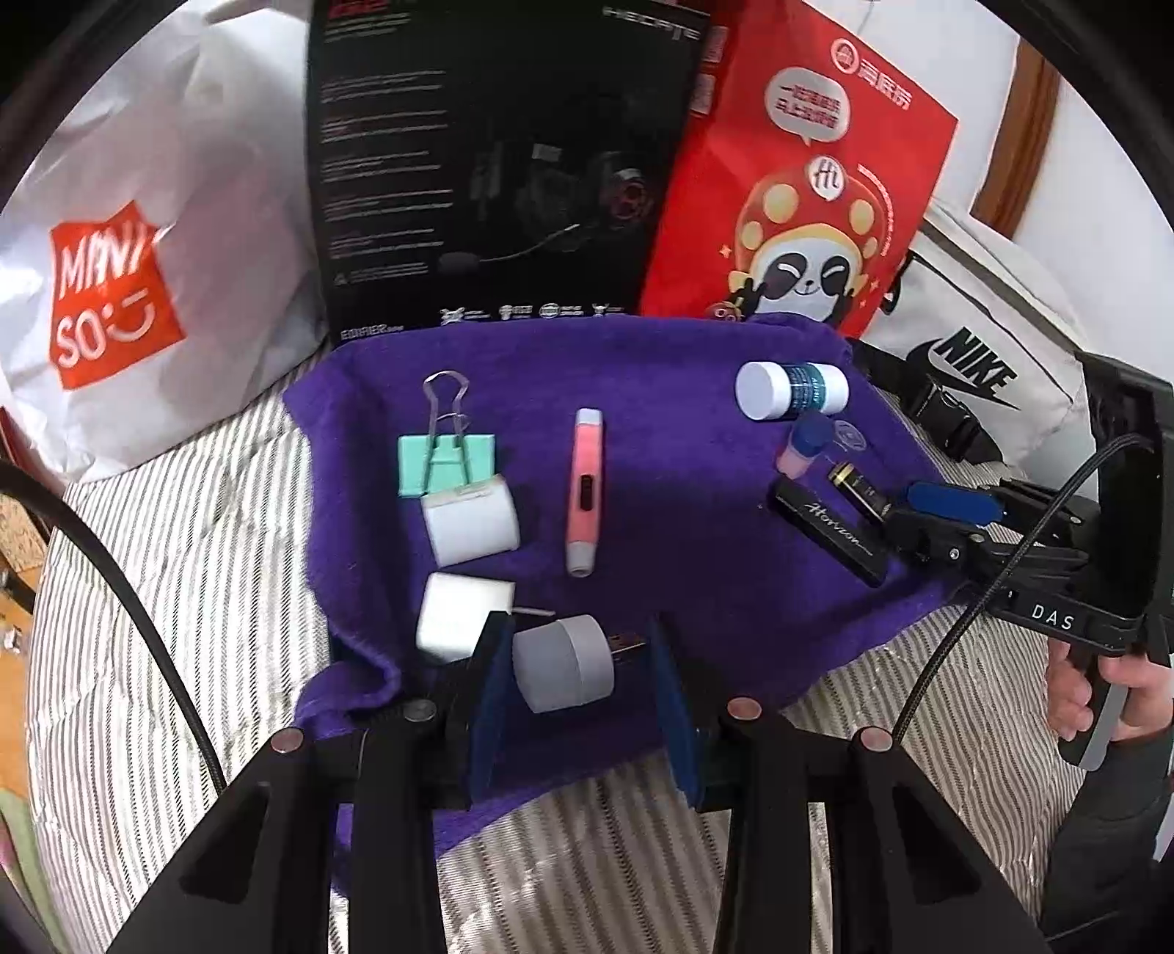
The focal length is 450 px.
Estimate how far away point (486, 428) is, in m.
0.219
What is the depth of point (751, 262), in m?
0.252
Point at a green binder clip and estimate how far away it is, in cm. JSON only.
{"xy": [445, 463], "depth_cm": 18.6}
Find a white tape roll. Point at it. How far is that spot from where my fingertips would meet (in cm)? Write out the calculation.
Where the fingertips would meet: pixel (578, 626), depth: about 13.1 cm
White tape roll: pixel (469, 525), depth: about 15.8 cm
Forward = object depth - fingertip depth = 15.8 - 13.1 = 2.7 cm
Right of the fingertips: about -3.9 cm
Down from the fingertips: about -2.9 cm
Distance = sqrt(forward^2 + right^2 + down^2) = sqrt(2.7^2 + (-3.9)^2 + (-2.9)^2) = 5.6 cm
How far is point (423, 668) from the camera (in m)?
0.142
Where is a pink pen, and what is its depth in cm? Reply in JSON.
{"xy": [587, 487], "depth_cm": 18.6}
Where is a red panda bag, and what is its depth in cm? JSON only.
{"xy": [800, 168], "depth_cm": 20.0}
